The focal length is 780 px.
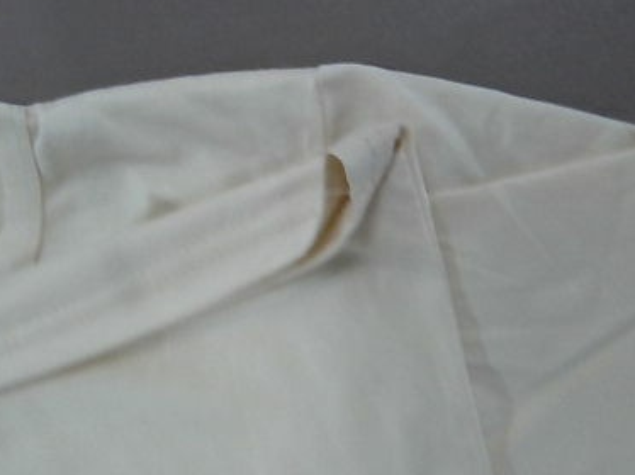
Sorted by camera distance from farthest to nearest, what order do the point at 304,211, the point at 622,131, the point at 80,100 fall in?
1. the point at 80,100
2. the point at 304,211
3. the point at 622,131

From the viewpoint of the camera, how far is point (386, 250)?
258mm

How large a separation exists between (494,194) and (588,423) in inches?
2.98

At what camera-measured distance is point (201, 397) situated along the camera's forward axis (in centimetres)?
28.0

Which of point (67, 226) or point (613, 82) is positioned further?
point (67, 226)

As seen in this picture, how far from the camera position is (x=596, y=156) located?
0.24m

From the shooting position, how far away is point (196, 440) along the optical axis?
0.925 feet

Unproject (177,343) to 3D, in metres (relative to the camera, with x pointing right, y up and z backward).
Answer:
(-0.050, -0.037, -0.281)

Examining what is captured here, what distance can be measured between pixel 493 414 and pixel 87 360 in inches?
5.71

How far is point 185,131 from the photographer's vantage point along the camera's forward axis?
273mm

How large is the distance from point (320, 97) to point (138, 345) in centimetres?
11.1

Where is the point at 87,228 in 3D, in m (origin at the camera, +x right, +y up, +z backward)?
(-0.085, 0.003, -0.287)

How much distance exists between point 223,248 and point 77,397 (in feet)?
0.27

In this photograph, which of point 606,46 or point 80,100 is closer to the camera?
point 606,46

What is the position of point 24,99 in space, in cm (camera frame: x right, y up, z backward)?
(-11.2, 5.3, -29.3)

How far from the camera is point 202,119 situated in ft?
0.89

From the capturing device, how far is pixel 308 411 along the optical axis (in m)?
0.27

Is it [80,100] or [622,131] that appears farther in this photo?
[80,100]

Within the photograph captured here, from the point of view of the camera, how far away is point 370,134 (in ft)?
0.83

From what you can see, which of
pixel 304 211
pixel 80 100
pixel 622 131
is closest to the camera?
pixel 622 131

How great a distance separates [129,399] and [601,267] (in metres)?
0.17

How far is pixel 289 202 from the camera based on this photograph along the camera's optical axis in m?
0.26

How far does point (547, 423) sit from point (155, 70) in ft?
0.58
